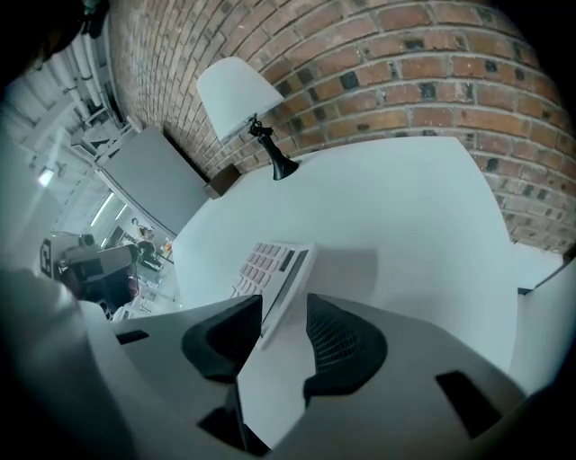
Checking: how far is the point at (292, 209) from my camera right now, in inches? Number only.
11.3
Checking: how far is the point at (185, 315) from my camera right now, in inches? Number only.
2.0
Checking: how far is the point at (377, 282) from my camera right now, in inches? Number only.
5.0
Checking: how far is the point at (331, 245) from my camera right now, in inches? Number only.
7.4
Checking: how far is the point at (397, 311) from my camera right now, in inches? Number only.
3.9
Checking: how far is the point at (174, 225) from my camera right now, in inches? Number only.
34.1
